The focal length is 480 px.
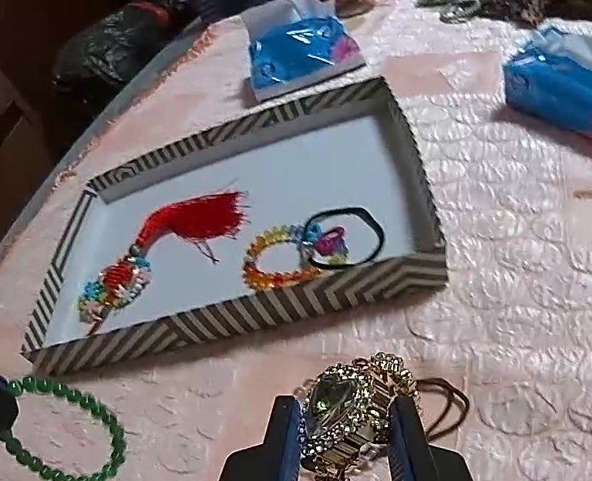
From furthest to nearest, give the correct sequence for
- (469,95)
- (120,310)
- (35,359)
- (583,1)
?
(583,1)
(469,95)
(120,310)
(35,359)

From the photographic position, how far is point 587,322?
0.756 feet

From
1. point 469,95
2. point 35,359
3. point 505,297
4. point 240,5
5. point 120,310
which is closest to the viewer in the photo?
point 505,297

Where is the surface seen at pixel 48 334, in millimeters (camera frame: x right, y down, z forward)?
(-216, 76, 366)

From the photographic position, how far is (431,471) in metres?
0.084

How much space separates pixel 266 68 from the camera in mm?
533

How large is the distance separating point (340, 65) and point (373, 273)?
33.5 centimetres

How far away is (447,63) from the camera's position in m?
0.480

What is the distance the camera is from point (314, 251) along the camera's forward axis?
0.339 metres

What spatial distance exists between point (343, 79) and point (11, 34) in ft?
3.367

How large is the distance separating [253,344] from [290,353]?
1.13 inches

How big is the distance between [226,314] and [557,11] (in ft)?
1.824

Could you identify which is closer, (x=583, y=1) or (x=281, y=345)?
(x=281, y=345)

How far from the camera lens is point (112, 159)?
59.1 cm

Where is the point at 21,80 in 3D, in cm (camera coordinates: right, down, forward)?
(-68.4, -41.2, 99.6)

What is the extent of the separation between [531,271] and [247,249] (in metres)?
0.209

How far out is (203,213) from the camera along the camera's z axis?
418mm

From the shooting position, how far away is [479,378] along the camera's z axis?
9.19 inches

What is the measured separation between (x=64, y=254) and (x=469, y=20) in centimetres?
56.0

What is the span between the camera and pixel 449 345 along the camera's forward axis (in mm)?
255

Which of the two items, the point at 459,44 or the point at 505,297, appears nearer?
the point at 505,297

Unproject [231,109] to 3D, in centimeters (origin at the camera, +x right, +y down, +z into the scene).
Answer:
(-8.0, -16.0, 56.4)

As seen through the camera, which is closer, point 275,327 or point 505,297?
point 505,297
